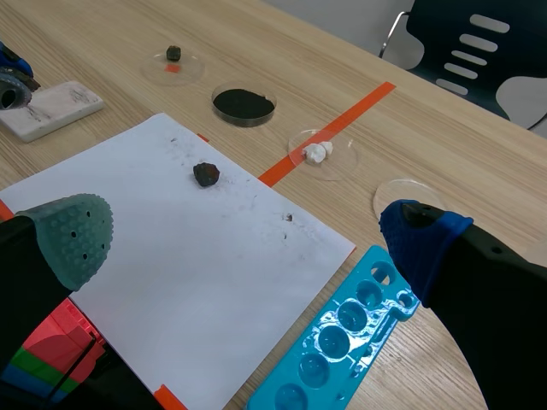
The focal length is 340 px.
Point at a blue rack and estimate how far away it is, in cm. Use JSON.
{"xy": [342, 334], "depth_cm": 26.9}
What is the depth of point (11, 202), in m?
0.318
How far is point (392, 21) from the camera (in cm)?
108.1
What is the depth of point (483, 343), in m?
0.076
